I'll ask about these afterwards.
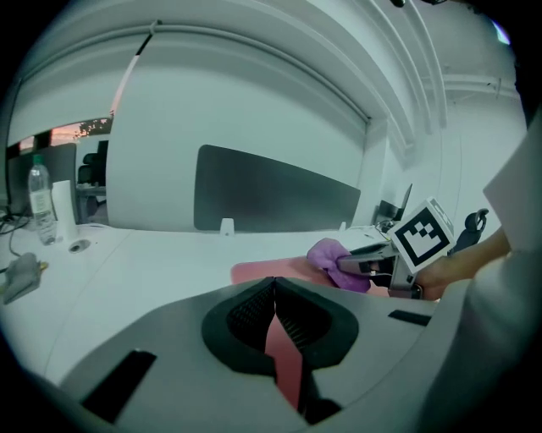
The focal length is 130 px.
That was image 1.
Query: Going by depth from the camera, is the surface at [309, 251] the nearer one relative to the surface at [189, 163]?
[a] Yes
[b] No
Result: a
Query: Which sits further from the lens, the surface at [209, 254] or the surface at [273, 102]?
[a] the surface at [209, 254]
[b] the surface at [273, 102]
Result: b
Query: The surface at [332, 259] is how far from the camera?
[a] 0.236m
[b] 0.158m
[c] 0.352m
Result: a
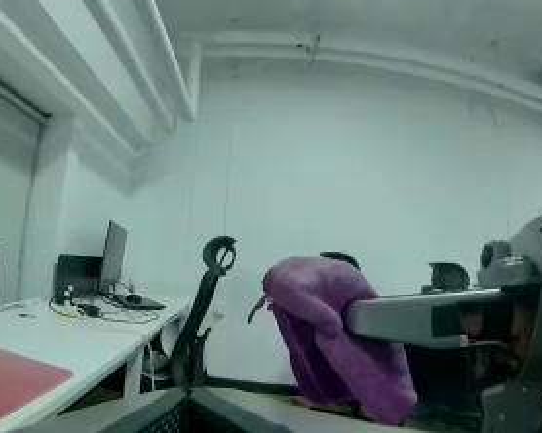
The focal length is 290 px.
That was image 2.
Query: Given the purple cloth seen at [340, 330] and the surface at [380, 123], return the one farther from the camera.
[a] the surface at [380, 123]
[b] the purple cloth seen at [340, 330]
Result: a
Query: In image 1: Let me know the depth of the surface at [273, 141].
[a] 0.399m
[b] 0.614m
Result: b
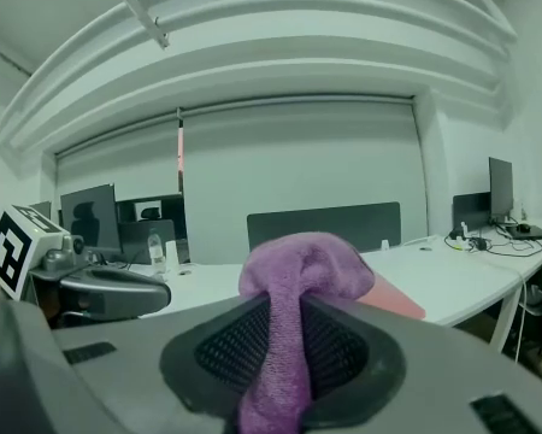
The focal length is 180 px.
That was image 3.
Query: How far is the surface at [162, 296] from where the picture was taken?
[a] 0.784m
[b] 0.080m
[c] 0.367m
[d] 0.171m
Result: d
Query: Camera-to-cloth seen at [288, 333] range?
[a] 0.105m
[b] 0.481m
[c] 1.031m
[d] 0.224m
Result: a
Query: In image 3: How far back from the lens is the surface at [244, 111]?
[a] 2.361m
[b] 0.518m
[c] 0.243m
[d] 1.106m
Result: d
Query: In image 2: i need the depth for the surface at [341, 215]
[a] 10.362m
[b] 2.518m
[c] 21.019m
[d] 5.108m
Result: b
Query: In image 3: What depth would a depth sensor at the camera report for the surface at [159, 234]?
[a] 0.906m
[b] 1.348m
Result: a
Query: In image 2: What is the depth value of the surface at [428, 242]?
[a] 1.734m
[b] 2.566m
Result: b
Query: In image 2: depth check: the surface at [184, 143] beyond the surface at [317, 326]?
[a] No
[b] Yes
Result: b
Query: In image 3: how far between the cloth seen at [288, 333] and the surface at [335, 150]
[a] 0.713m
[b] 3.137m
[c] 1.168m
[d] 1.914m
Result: c
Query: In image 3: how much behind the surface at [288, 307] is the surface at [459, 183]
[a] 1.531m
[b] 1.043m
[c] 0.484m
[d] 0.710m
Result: d
